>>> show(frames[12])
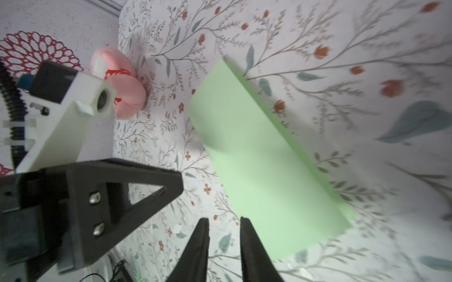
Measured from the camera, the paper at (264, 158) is 15.6 cm away.
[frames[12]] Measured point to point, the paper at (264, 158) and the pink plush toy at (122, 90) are 30.2 cm apart.
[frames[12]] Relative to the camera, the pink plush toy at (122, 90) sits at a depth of 30.8 cm.
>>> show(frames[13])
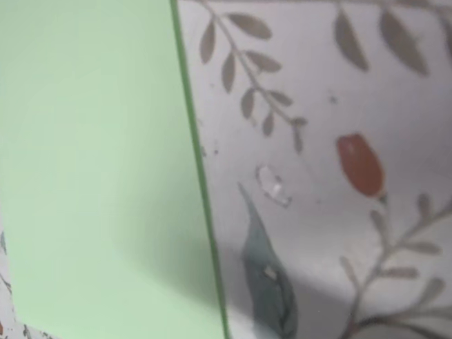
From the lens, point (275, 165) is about 8.6 cm away.
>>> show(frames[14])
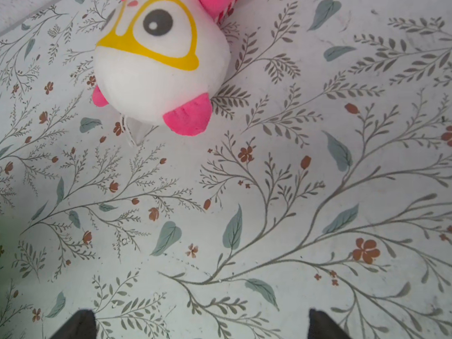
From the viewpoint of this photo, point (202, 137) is 24.9 cm away.
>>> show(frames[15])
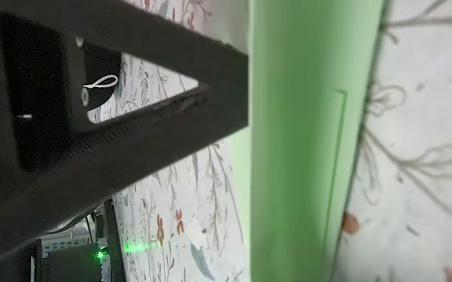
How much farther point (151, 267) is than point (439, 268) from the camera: 20.8 cm.
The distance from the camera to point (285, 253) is 9.7 cm.
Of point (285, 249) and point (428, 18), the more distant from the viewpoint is point (285, 249).
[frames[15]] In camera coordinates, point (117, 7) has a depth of 7.3 cm.
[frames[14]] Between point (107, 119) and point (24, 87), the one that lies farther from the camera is point (24, 87).
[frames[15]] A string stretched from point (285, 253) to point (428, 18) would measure 6.8 cm.
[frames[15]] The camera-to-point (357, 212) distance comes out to 7.6 cm.
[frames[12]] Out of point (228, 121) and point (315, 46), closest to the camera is point (315, 46).
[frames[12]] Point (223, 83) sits 19.7 cm from the camera.
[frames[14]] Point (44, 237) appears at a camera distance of 27.8 cm.
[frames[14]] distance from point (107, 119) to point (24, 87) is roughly 16.9 cm
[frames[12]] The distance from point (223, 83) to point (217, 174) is 11.0 cm.
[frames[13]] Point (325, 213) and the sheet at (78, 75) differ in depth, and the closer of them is point (325, 213).
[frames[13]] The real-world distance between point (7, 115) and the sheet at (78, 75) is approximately 5.3 cm.
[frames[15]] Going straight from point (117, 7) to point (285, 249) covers 7.2 cm.
